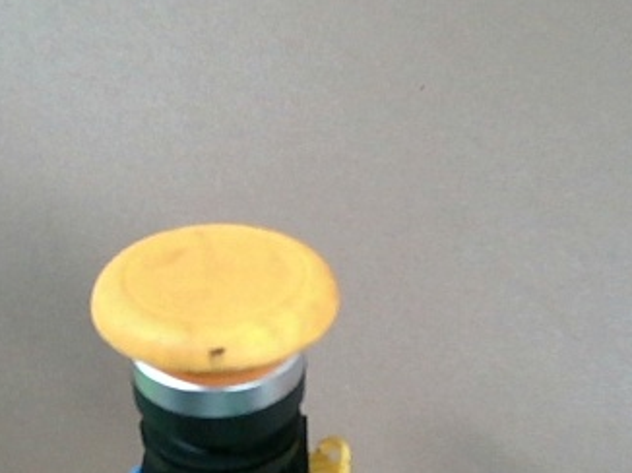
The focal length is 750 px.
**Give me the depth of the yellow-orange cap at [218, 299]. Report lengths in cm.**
11.1 cm

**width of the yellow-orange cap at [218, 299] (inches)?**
1.5 in

